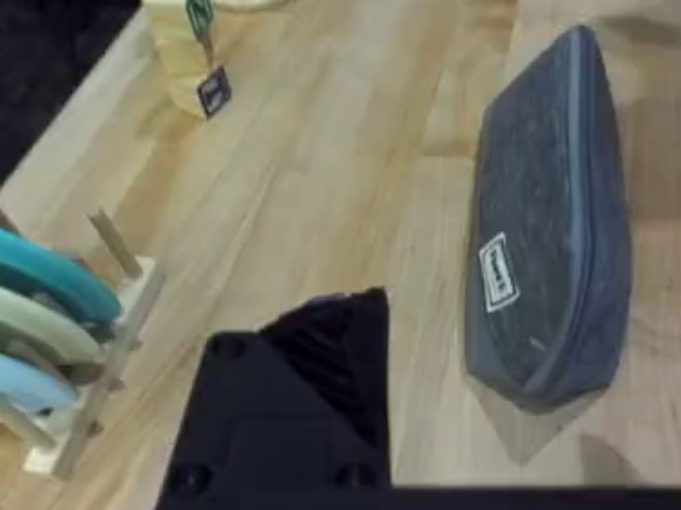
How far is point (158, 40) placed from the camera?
448 millimetres

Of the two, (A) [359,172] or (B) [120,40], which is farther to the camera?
(B) [120,40]

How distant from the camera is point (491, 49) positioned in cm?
50.2

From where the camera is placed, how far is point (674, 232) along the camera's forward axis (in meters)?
0.382

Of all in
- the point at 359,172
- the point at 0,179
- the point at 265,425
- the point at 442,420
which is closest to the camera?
the point at 265,425

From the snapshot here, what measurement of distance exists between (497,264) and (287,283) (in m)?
0.131

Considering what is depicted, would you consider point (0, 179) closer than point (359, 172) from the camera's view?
No

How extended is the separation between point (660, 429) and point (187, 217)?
299 millimetres

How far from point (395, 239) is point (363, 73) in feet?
0.532

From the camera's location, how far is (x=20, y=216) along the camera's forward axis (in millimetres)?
444

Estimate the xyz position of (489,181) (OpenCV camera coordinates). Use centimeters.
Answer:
(8.2, -4.0, 35.6)

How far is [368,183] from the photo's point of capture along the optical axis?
43.0 cm

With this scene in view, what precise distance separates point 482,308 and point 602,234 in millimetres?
72

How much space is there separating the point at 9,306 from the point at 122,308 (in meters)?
0.089

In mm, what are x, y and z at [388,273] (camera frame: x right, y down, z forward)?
(29, 11, 386)

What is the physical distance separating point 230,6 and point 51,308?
359mm

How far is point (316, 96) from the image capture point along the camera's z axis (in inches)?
19.19

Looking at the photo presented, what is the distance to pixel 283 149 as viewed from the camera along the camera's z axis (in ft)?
1.502

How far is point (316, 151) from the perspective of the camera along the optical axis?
45.4 centimetres

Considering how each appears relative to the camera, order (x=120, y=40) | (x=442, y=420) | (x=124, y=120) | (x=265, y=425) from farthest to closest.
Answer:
(x=120, y=40), (x=124, y=120), (x=442, y=420), (x=265, y=425)

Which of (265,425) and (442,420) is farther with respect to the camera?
(442,420)

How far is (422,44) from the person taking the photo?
20.19 inches

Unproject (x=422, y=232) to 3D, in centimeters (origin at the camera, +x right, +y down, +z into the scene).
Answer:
(5.1, -1.4, 40.2)
